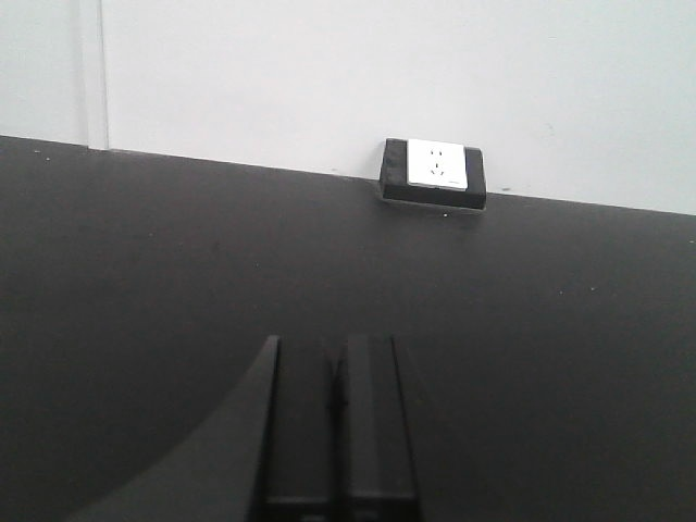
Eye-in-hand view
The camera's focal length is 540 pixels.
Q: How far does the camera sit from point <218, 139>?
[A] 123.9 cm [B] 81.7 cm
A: B
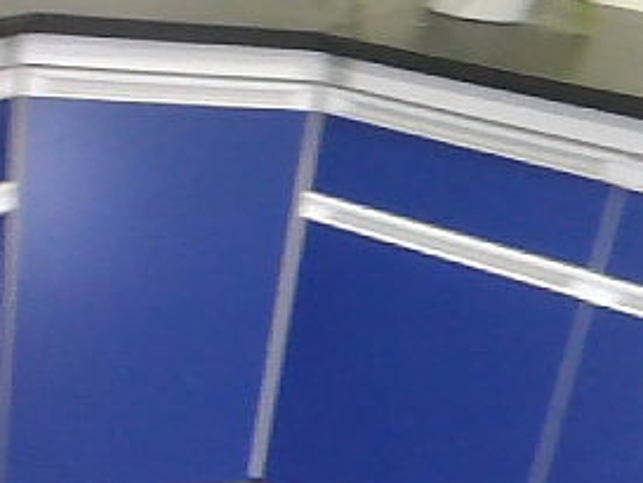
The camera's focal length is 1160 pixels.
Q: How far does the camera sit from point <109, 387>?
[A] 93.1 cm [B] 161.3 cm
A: B
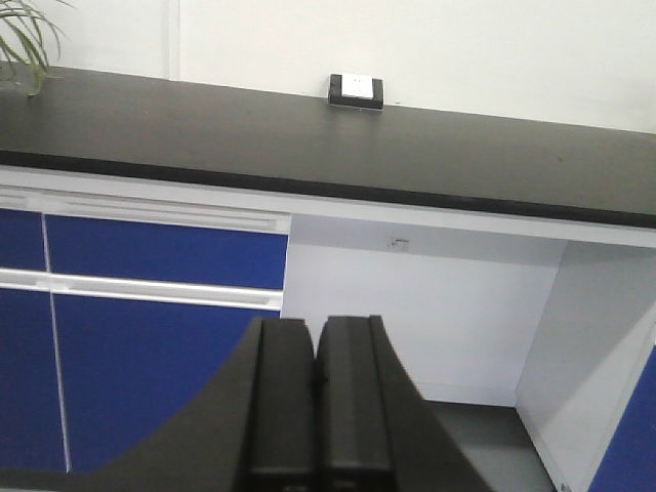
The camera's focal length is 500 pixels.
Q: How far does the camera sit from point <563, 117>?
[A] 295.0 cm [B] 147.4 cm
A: B
